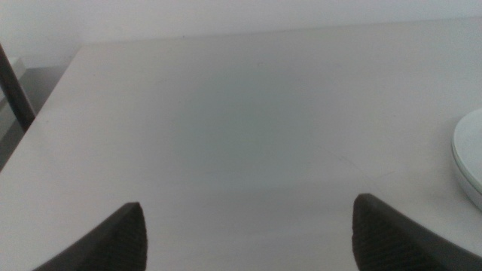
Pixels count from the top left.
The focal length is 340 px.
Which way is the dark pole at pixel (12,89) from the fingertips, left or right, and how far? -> 27.5 centimetres to the left.
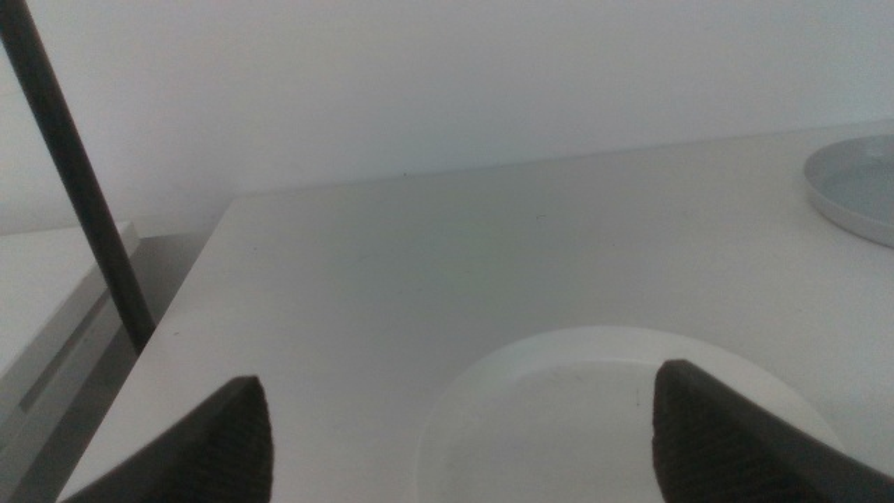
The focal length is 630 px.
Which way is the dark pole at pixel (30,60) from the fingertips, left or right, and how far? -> 24.0 centimetres to the left.
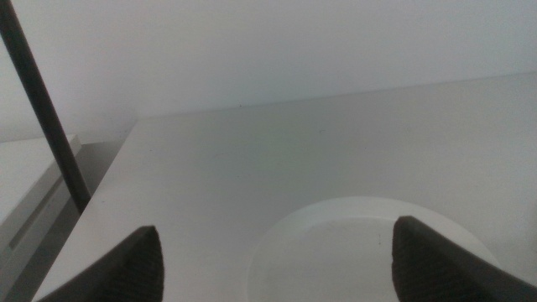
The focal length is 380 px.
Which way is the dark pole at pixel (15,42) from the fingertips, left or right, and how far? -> 24.3 centimetres to the left.
